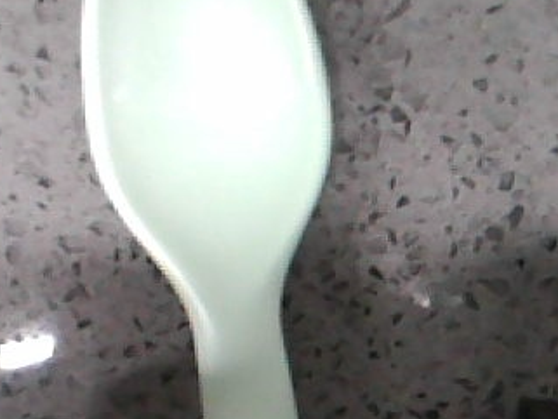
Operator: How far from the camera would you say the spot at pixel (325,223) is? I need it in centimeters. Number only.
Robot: 12.6
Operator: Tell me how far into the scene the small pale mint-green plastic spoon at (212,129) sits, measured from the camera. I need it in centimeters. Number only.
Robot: 11.4
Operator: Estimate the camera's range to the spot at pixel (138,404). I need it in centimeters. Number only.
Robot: 12.8
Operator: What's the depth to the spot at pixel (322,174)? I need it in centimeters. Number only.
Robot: 11.9
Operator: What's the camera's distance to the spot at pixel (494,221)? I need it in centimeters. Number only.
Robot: 12.6
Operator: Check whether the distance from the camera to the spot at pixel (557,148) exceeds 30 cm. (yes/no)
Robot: No
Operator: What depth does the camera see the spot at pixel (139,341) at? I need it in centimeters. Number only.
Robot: 12.7
